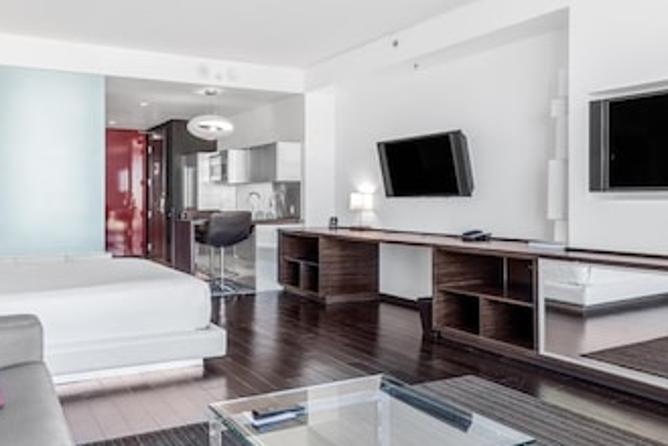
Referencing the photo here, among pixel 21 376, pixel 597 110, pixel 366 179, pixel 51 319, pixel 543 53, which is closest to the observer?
pixel 21 376

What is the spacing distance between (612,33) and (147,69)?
13.9 feet

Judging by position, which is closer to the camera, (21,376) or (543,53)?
(21,376)

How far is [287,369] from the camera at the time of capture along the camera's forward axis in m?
3.72

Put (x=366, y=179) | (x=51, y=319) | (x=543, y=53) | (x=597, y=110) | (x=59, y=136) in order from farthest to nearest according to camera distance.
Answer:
(x=366, y=179)
(x=59, y=136)
(x=543, y=53)
(x=597, y=110)
(x=51, y=319)

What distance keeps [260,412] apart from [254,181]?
18.2ft

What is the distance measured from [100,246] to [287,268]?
2131 mm

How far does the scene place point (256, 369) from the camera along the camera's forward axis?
370 centimetres

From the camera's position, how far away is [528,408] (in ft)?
10.3

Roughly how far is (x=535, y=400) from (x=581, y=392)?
327 millimetres

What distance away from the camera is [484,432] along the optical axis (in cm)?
196

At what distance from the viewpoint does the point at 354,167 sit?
6702mm

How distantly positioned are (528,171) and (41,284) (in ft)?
11.9

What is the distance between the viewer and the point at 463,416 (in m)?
2.12

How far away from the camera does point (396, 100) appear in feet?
19.9

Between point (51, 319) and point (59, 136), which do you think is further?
point (59, 136)

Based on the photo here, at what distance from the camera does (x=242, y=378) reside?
353 cm

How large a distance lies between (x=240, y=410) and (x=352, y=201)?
4308 mm

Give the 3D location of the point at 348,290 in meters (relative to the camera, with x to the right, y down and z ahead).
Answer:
(0.13, 0.71, 6.21)

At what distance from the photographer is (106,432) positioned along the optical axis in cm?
268

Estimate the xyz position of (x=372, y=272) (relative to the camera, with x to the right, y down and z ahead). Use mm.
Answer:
(389, 525, 6358)

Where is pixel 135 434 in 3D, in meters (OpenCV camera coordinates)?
(-0.93, 0.98, 2.66)

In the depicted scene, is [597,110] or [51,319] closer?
[51,319]
